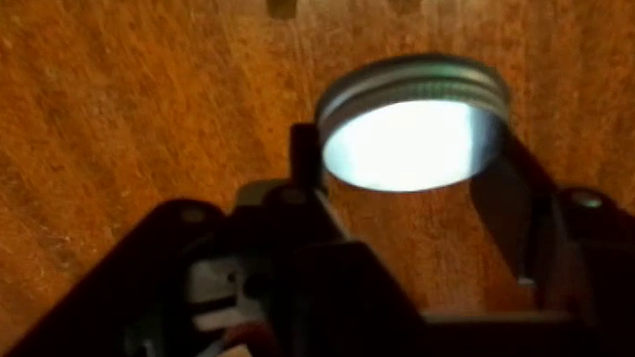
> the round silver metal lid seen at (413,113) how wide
4.0cm
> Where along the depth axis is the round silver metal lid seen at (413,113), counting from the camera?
13.6cm
